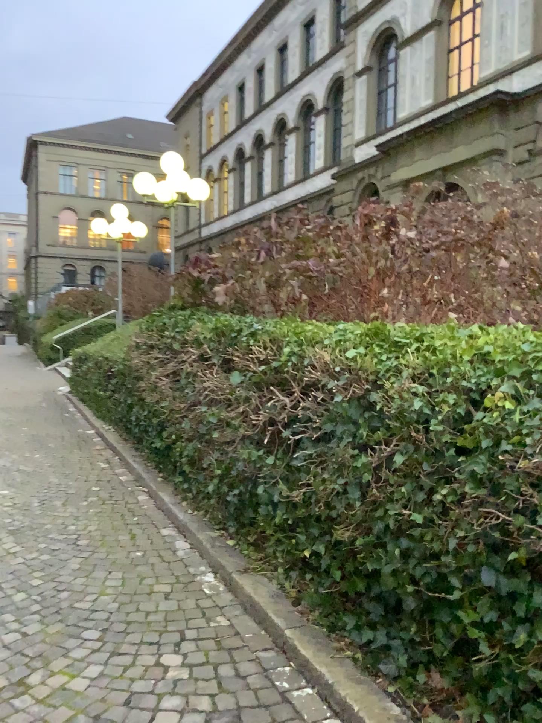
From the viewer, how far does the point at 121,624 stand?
2898 mm

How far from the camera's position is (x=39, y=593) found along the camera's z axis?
3.22 metres

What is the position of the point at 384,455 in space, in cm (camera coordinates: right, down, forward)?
(47, 41, 245)

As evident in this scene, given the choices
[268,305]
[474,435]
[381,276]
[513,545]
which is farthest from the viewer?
[268,305]

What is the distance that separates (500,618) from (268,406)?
1.74 meters

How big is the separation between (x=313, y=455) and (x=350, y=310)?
1597mm

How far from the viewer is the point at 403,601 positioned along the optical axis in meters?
2.30

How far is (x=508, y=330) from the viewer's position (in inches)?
94.1

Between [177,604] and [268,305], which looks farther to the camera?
[268,305]

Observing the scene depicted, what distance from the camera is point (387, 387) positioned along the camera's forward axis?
2.47m

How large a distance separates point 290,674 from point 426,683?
1.81 ft

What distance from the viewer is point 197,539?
3.95 m

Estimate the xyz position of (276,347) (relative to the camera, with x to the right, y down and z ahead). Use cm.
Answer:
(4, -4, 366)

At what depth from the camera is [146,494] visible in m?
4.96

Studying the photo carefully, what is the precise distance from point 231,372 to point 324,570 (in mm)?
1430

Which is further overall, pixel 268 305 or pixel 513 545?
pixel 268 305

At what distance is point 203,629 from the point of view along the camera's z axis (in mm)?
2855

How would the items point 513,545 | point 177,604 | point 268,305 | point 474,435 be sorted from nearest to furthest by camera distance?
point 513,545, point 474,435, point 177,604, point 268,305

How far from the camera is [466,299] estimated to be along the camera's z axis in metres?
4.14

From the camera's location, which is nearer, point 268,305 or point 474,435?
point 474,435

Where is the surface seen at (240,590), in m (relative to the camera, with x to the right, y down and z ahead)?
(-0.16, 1.28, 3.23)

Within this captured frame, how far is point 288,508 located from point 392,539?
946 mm

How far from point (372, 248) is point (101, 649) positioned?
328 centimetres
